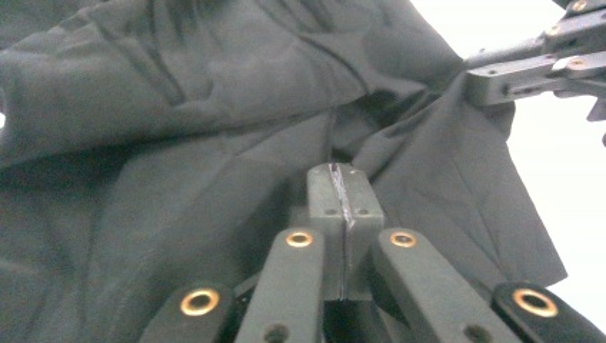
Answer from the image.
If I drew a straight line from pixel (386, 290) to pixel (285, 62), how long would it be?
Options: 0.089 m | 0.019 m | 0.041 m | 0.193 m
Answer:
0.089 m
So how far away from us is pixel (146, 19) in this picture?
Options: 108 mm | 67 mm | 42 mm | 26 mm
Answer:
108 mm
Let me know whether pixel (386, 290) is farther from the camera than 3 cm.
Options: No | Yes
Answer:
Yes
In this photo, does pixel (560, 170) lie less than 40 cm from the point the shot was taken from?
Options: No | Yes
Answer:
Yes
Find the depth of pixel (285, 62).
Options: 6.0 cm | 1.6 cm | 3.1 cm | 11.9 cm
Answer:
11.9 cm
